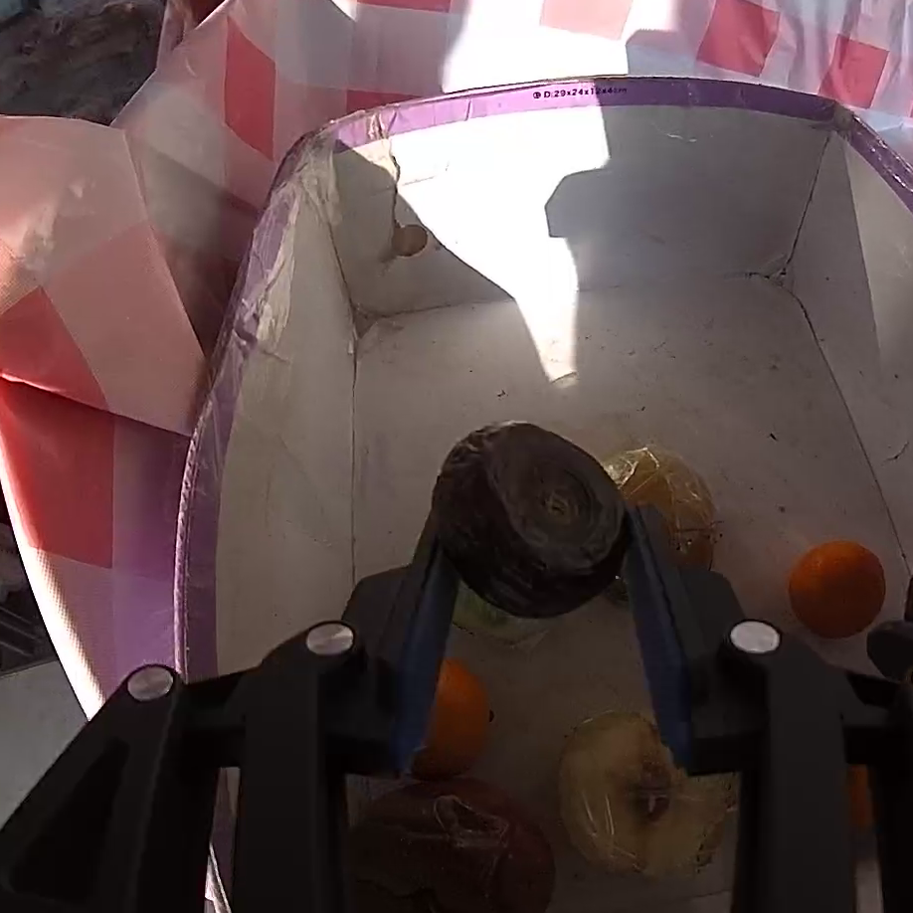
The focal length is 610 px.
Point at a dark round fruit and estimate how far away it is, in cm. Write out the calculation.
Location: (534, 531)
Edge pixels: (439, 472), (618, 573)
Size in pixels = sqrt((618 - 439)^2 + (573 - 472)^2) = 206 px
True size ≈ 3.7 cm
Depth = focal length * true size / size in pixels = 610 * 3.7 / 206 = 11.0 cm
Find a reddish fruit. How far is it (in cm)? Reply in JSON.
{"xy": [450, 874], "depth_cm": 12.5}
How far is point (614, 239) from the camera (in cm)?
30.2
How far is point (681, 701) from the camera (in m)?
0.071
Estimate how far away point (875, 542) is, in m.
0.240
